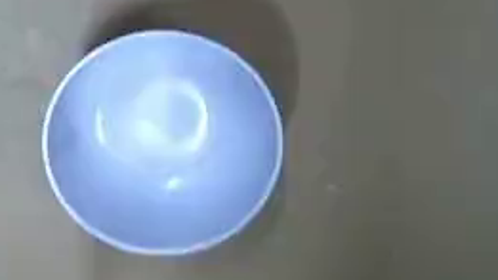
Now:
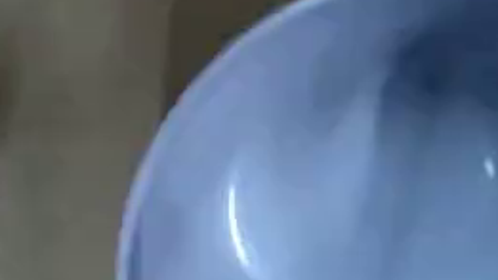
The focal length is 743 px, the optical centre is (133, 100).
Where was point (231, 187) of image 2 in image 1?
[103, 113]
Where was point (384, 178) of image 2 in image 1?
[170, 114]
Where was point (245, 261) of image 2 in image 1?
[108, 147]
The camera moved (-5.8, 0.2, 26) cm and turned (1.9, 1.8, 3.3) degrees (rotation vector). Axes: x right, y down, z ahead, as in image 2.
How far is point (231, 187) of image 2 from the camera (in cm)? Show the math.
Match in image 1: (103, 113)
Lens distortion: small
Corrected for the turn = (103, 113) rotated by (-1.9, -1.8, -3.3) degrees = (81, 140)
Parallax in x = 81 - 231 = -150 px
Pixels from centre = 81 - 133 = -52 px
Depth = (focal length × move right - pixels from centre × move ahead) / parallax = (743 × (-5.8) - (-52) × 26) / (-150) = (-4309.4 - (-1352)) / (-150) = -2957.4 / (-150) = 19.7 cm
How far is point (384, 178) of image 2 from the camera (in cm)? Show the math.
Match in image 1: (170, 114)
Lens distortion: small
Corrected for the turn = (170, 114) rotated by (-1.9, -1.8, -3.3) degrees = (148, 137)
Parallax in x = 148 - 384 = -236 px
Pixels from centre = 148 - 133 = 15 px
Depth = (focal length × move right - pixels from centre × move ahead) / parallax = (743 × (-5.8) - 15 × 26) / (-236) = (-4309.4 - 390) / (-236) = -4699.4 / (-236) = 19.9 cm
